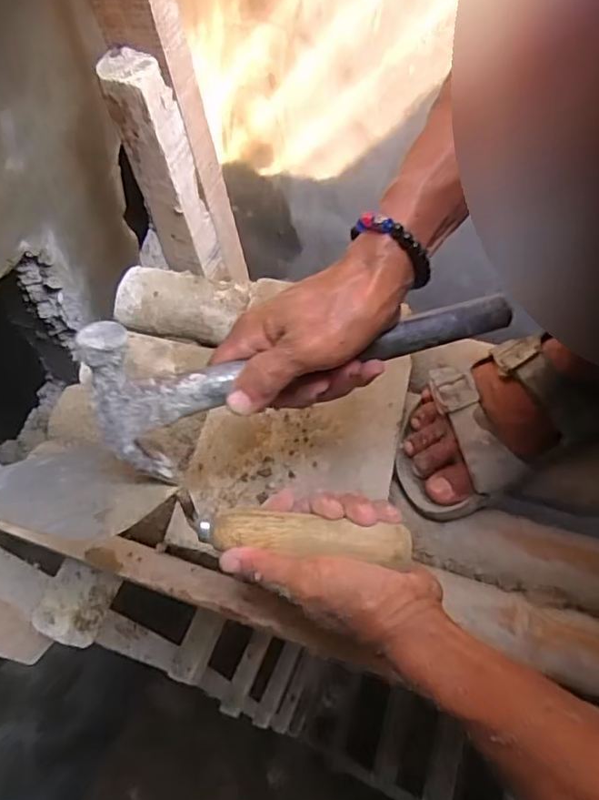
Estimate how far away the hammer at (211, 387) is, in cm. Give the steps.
Edge pixels: (76, 355), (509, 325)
Physical size across the view ≈ 26.2 cm
Apparent size = sqrt((509 - 76)^2 + (355 - 325)^2) = 434 px
Focal length ≈ 610 px
Distance = focal length * physical size / apparent size = 610 * 26.2 / 434 = 36.8 cm
